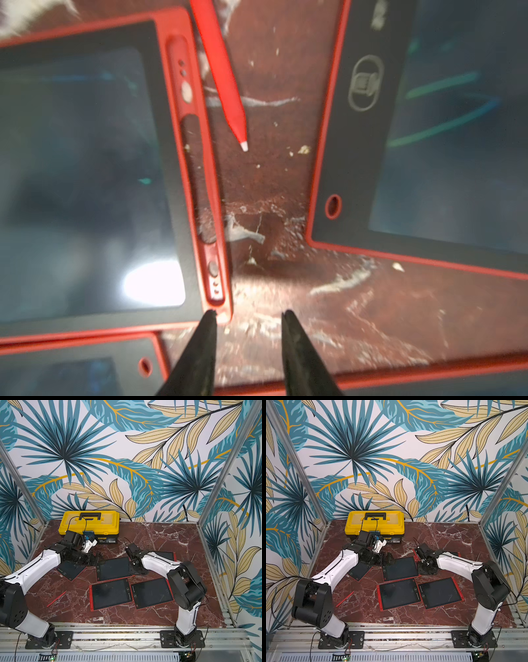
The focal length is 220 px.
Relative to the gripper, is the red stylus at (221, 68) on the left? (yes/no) Yes
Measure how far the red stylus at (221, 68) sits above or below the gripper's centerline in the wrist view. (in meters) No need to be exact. In the wrist camera image, the vertical offset of the red stylus at (221, 68) from the gripper's pointing line is 0.09 m up.
